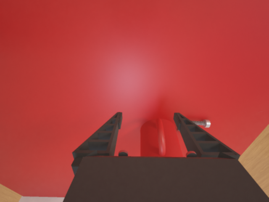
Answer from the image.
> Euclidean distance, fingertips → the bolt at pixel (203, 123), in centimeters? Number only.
17.7
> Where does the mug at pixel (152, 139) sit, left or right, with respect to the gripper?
right
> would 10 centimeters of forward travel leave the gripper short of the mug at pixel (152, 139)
No
